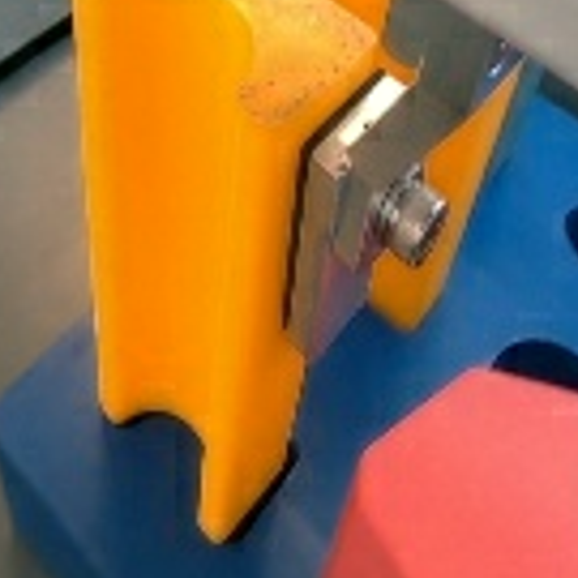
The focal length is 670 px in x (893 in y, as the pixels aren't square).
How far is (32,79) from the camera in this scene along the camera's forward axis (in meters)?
0.338

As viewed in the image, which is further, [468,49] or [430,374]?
[430,374]

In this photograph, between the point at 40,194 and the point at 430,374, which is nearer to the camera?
the point at 430,374

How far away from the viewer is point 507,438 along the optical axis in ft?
0.453

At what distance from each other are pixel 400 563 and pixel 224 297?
4.9 cm

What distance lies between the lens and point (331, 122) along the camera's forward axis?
115 millimetres

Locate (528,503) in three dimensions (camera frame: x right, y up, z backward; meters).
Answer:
(0.045, -0.031, -0.131)

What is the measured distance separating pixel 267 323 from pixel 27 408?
88 mm

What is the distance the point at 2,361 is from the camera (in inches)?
9.73

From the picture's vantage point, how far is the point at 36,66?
0.344 m

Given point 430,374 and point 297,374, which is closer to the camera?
point 297,374

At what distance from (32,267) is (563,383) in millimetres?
204

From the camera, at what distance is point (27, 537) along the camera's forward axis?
0.204 m

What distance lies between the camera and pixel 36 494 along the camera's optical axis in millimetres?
171

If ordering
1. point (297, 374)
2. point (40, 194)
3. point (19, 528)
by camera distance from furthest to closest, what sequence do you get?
point (40, 194)
point (19, 528)
point (297, 374)

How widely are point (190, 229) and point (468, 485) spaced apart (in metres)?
0.072

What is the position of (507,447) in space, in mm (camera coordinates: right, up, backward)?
(43, -24, -137)

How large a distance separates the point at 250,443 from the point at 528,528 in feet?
0.198

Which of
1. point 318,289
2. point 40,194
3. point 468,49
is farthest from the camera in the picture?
point 40,194

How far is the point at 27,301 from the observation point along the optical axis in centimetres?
26.4

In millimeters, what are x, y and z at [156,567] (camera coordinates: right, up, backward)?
(-34, -53, -164)

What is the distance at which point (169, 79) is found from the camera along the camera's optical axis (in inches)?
5.24

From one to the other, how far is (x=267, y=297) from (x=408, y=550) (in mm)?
43
